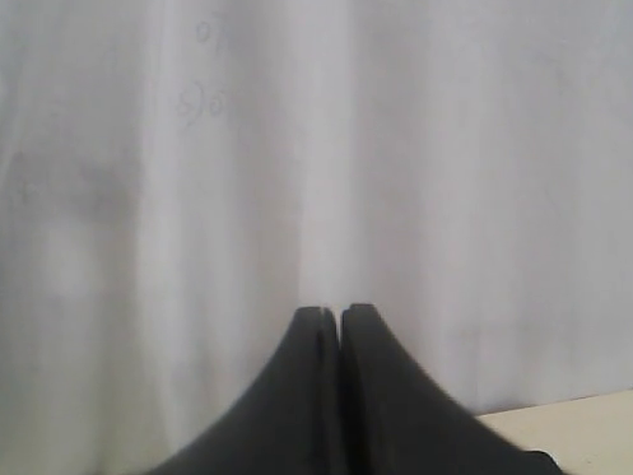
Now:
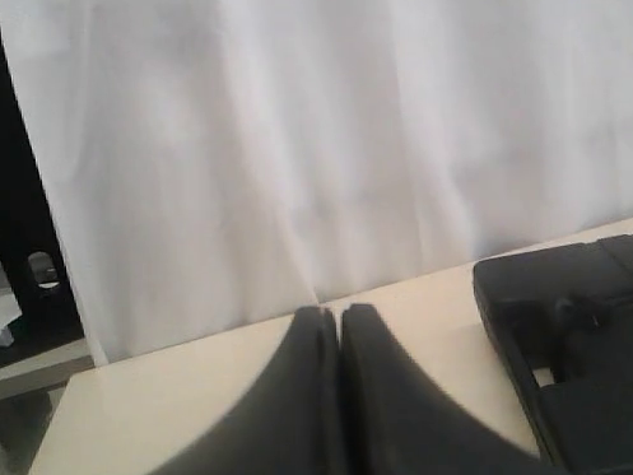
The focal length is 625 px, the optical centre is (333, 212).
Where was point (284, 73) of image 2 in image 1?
[193, 240]
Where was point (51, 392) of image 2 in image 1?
out of view
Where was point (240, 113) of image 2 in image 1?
[141, 273]
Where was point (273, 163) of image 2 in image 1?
[164, 323]
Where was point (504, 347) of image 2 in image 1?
out of view
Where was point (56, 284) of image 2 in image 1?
out of view
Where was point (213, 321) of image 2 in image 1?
[66, 473]
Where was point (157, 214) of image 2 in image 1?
[31, 358]
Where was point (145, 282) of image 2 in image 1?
[1, 425]
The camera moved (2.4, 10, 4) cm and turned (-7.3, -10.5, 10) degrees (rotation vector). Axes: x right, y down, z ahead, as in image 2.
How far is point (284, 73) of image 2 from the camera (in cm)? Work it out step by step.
Match in image 1: (193, 240)
Lens distortion: small
Corrected for the turn = (193, 240) rotated by (7.3, 10.5, -10) degrees = (309, 174)
Shift in y = 174 - 73 = 101 px
Pixels from centre = 174 - 212 = -38 px
Depth = (focal length × move down - pixels from centre × move ahead) / shift = (625 × 10 - (-38) × 4) / 101 = (6250 - (-152)) / 101 = 6402 / 101 = 63.4 cm
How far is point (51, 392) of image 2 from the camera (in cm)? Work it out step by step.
Match in image 1: out of view, so can't triangulate
Depth by eye ≈ 79.9 cm
